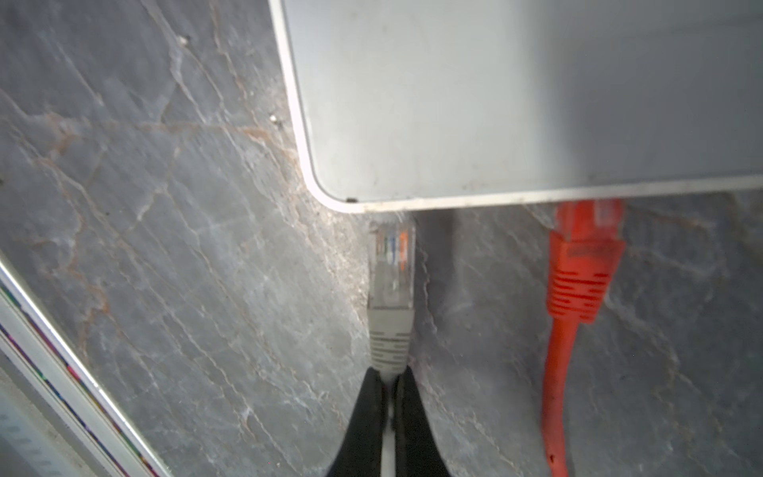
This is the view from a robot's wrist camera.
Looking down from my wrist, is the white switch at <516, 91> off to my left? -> no
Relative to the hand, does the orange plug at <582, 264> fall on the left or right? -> right
